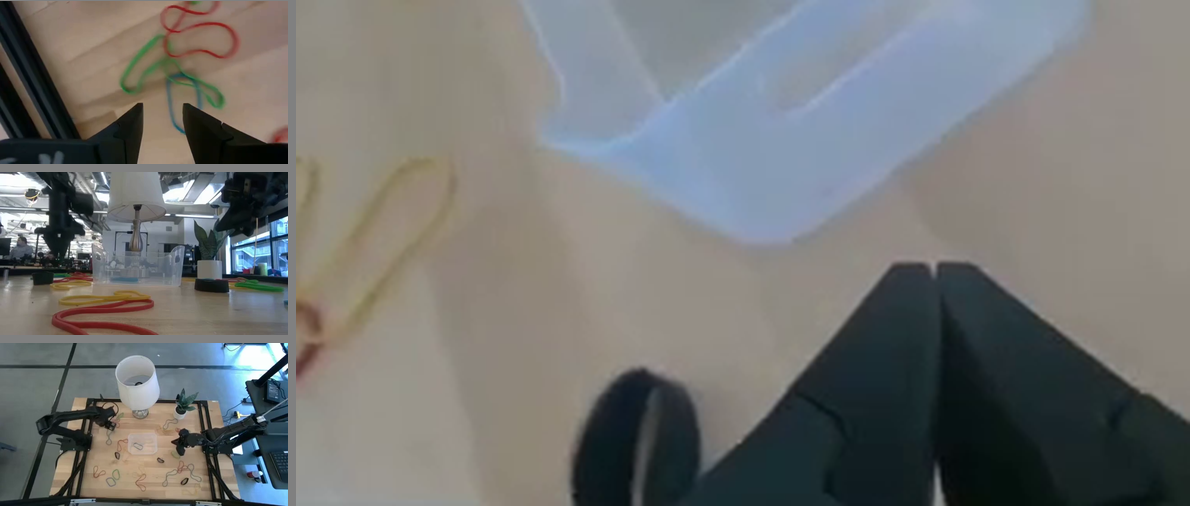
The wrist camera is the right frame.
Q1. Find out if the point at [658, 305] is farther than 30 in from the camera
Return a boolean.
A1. False

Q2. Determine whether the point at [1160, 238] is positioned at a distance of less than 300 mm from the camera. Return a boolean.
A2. True

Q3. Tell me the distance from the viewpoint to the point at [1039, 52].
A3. It's roughly 25.1 cm from the lens.

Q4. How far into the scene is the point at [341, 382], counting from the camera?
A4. It's about 32.6 cm away.

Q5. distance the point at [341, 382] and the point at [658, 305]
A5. It's about 11.1 cm.

